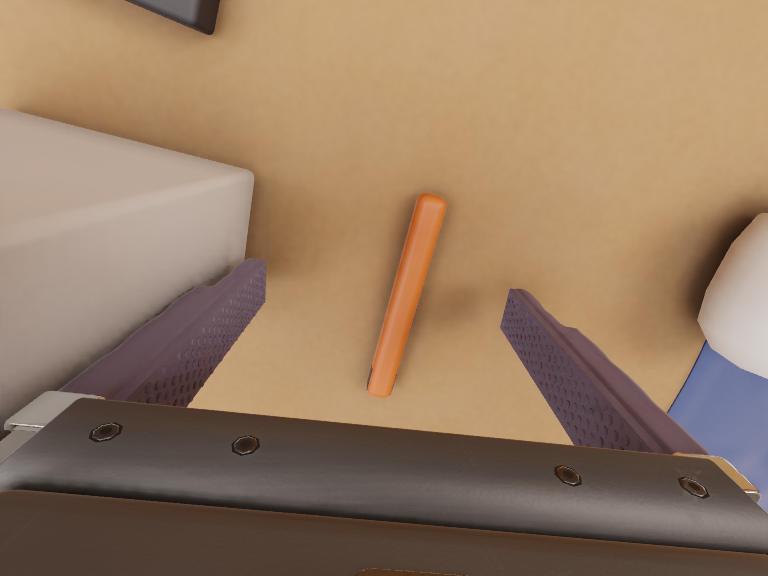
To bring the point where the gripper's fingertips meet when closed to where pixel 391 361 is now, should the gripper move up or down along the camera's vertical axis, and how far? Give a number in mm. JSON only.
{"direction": "down", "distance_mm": 41}

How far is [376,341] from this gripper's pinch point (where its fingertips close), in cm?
5.0

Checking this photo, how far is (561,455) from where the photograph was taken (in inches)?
2.98

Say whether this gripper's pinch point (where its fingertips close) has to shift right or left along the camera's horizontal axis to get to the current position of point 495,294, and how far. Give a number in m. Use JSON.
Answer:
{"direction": "right", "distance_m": 0.066}

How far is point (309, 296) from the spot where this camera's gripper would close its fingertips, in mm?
55

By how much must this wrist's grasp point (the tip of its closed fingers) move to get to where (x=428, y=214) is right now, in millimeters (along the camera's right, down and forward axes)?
(22, -42, -6)

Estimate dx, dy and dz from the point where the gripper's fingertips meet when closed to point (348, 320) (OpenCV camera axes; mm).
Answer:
(-24, 17, 34)

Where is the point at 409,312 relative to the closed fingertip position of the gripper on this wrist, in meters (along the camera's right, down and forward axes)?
(0.013, 0.010, 0.014)

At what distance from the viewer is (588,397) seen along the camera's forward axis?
0.126 meters

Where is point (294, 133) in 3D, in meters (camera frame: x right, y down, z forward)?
(-0.047, -0.081, 0.203)

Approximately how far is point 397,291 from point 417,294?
0.011 metres

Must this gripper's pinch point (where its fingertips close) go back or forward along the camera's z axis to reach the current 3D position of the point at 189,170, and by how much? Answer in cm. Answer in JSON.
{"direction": "back", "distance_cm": 4.3}

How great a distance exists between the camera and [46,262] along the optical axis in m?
0.082

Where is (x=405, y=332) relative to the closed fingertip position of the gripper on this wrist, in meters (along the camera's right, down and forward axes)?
(0.011, 0.023, 0.019)

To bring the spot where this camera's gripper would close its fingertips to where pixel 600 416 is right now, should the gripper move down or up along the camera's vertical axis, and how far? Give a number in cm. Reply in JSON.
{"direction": "down", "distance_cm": 3.6}

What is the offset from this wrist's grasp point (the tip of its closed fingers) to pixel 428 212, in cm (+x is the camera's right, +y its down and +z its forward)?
(2.2, -4.3, -0.7)

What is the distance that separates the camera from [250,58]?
0.627ft

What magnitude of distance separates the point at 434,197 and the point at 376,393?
0.124m

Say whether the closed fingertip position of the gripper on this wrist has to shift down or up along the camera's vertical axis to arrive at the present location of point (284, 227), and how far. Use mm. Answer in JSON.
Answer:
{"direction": "up", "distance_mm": 38}
